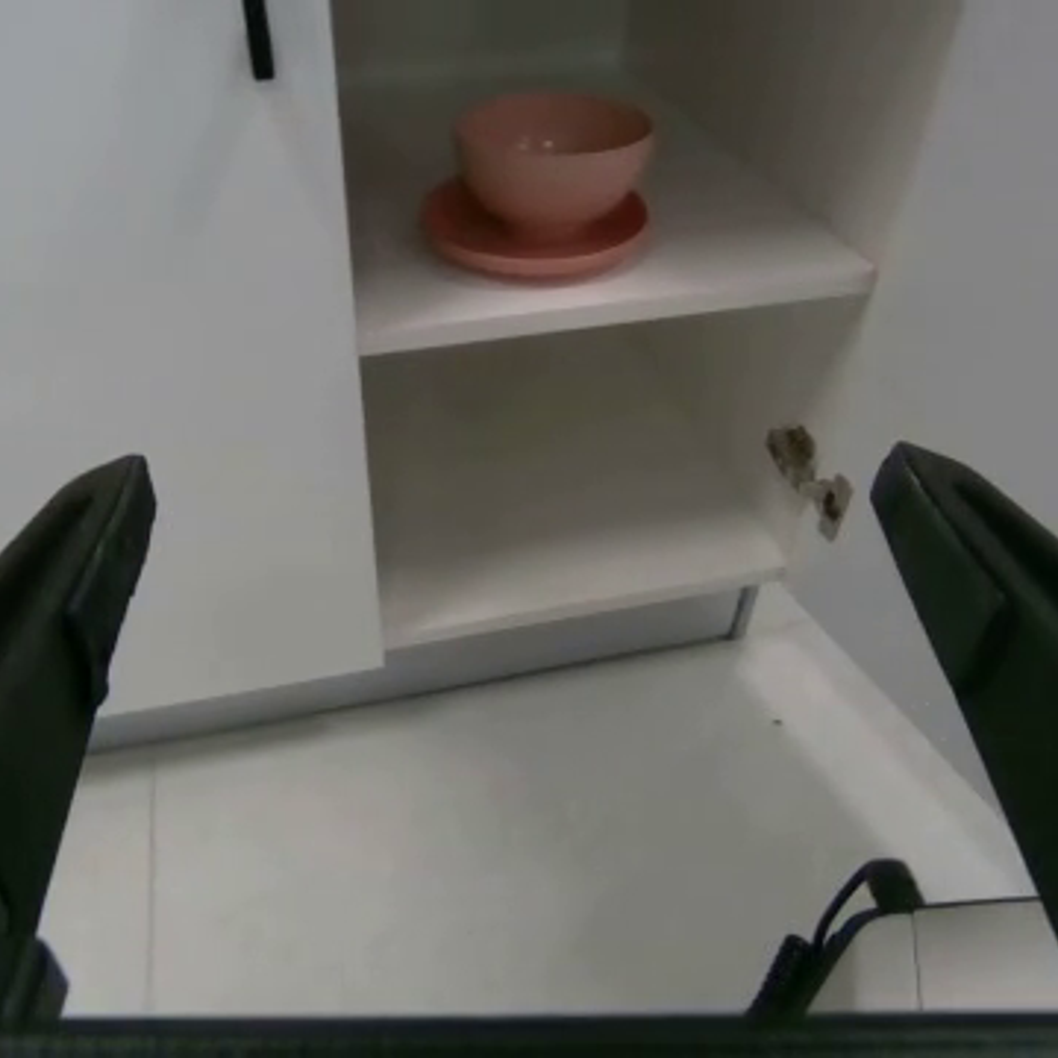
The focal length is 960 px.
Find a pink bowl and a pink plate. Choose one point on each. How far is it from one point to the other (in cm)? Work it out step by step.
Pink bowl: at (536, 186), depth ≈ 64.3 cm
Pink plate: at (471, 239), depth ≈ 66.0 cm
Difference across the image ≈ 5.3 cm
Depth difference = 66.0 − 64.3 = 1.7 cm
Distance = √(difference across the image² + depth difference²) = √(5.3² + 1.7²) = 5.6 cm
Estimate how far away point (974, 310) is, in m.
0.587
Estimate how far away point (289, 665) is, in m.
0.745
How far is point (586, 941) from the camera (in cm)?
71.6
